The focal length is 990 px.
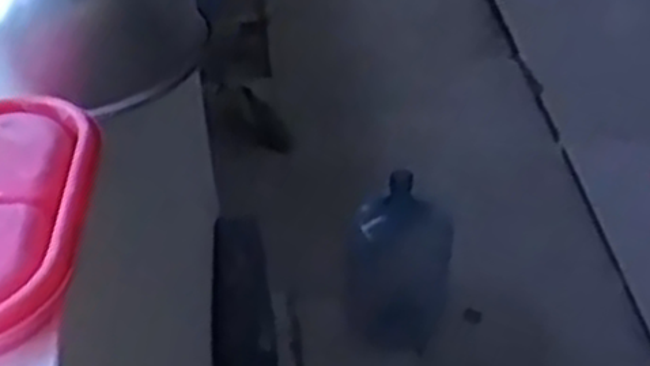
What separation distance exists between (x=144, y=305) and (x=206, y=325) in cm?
14.5

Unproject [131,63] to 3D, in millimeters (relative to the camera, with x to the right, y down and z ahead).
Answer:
(-166, -102, 845)

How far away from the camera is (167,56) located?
869 mm

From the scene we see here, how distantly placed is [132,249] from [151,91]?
3.718 ft

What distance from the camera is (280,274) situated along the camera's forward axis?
8.156ft

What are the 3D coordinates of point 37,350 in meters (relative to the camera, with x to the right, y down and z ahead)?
(-0.182, 0.105, 0.604)

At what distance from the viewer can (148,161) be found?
2007 mm

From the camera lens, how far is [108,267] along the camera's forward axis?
1.924 meters

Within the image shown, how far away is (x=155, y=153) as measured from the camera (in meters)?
2.014

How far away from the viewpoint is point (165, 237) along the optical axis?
2002 mm

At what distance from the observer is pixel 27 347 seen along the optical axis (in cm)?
60.3

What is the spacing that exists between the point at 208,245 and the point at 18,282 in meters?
1.451

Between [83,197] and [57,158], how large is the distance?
2.46 inches

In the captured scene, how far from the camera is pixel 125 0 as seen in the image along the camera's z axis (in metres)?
0.821

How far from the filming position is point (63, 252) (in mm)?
615

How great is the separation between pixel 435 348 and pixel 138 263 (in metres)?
0.969

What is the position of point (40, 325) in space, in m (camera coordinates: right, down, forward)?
(-0.180, 0.090, 0.605)
